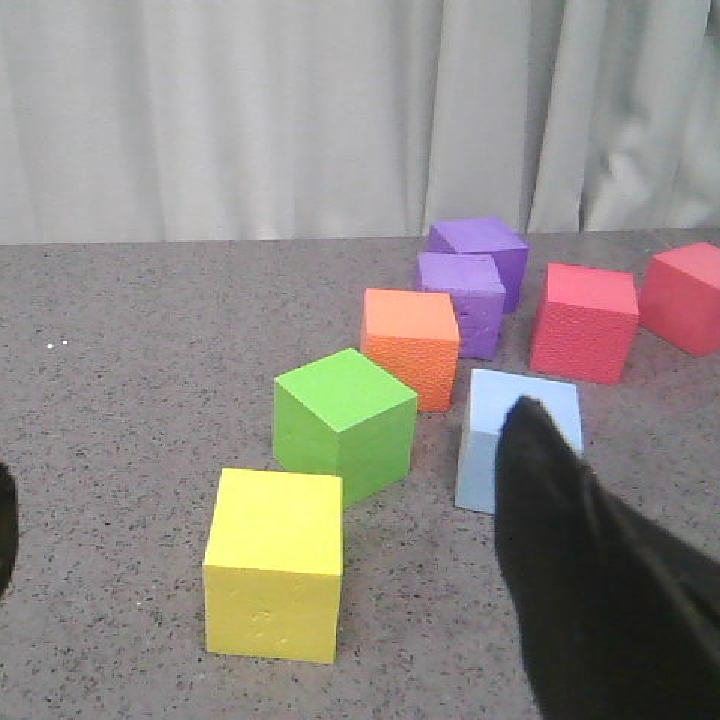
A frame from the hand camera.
Using the usual image convention with the origin at the top-left corner, which has a smaller row index: the orange cube located at [410, 329] or the block located at [273, 566]? Answer: the orange cube
Is `depth(the block located at [273, 566]) - depth(the orange cube located at [410, 329])` positive or negative? Answer: negative
If the orange cube located at [410, 329] is going to bump into the block located at [273, 566] by moving sideways, it has to move which way in the picture, left or right? Answer: left
If y increases upward from the bottom of the image, is the y of the orange cube located at [410, 329] minus the y of the block located at [273, 566] positive or negative? Answer: positive
